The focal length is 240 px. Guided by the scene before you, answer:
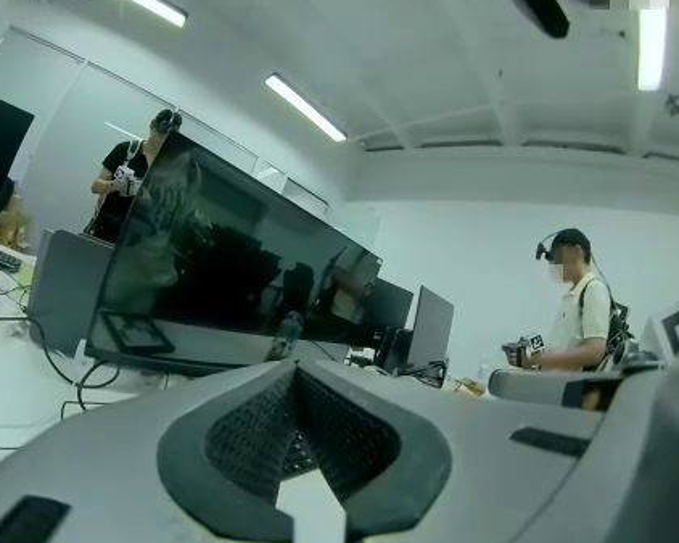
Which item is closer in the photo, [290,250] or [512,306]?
[290,250]

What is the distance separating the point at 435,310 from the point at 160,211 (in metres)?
1.14

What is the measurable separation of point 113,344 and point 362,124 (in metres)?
3.88

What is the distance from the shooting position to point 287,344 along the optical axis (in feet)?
1.66

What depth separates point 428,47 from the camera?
1.82 meters

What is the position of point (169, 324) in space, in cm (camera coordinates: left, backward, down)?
(25.5, -31.5, 8.9)

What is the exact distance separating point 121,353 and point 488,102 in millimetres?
3420

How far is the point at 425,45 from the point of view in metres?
1.81

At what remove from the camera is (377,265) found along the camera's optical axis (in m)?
0.68

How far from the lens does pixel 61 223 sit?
134.2cm

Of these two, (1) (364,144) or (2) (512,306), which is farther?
(1) (364,144)

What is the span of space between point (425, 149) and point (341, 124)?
1.32 metres

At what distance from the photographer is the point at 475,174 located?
281.3cm

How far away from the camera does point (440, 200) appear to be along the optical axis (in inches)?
117.75

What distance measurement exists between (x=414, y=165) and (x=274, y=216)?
11.597 feet

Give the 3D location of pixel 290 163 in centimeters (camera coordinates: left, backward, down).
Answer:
(63.0, -304.5, -146.2)

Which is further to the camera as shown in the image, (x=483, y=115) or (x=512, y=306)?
(x=483, y=115)

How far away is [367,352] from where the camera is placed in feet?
3.96

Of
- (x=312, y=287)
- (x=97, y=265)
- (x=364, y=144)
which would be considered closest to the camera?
(x=97, y=265)

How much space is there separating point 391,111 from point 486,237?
1.98 metres

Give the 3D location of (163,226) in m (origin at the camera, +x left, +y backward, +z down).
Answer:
(0.240, -0.275, -0.059)

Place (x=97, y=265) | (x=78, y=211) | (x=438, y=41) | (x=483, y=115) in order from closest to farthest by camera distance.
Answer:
(x=97, y=265)
(x=78, y=211)
(x=438, y=41)
(x=483, y=115)

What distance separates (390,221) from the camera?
10.819ft
